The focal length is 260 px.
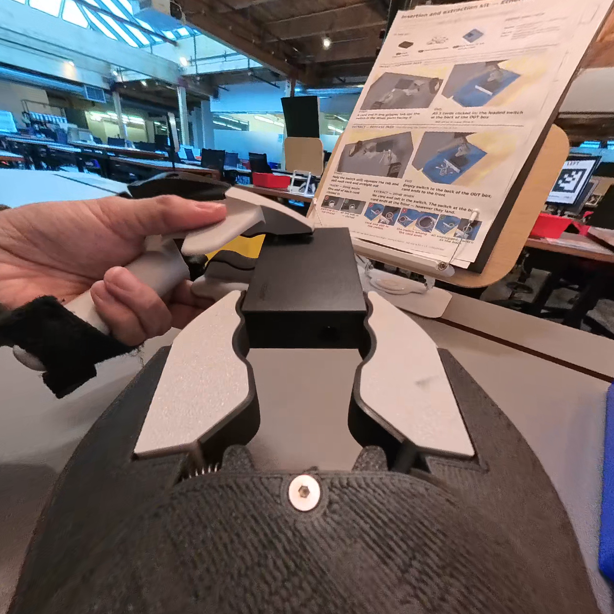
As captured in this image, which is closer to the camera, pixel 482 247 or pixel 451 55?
pixel 482 247

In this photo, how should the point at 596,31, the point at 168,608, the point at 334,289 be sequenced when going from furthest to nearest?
1. the point at 596,31
2. the point at 334,289
3. the point at 168,608

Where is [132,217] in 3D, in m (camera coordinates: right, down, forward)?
(-0.096, -0.049, 0.145)

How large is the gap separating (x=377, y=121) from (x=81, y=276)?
0.51 m

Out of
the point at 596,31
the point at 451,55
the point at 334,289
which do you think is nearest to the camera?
the point at 334,289

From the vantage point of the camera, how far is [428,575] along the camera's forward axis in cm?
4.1

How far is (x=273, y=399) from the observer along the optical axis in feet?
0.85

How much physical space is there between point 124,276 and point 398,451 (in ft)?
0.49

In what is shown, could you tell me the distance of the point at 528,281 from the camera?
3.06m

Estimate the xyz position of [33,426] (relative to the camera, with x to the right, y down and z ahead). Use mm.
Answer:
(-215, 94, 204)

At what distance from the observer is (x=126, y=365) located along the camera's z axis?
0.27m

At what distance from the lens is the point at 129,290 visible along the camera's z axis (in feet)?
0.46

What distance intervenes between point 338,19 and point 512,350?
265.61 inches

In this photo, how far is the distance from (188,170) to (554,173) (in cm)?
342.8

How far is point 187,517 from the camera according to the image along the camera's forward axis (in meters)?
0.05

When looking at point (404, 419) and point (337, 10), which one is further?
point (337, 10)

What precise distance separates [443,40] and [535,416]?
0.59 m

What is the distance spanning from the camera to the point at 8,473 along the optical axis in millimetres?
174

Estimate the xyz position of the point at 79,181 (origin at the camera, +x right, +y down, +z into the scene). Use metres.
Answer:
(-0.974, -0.534, 1.122)

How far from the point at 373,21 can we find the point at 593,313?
18.068 ft

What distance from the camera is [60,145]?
13.557 feet

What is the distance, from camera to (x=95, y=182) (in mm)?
1181

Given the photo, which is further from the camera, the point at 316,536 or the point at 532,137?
the point at 532,137
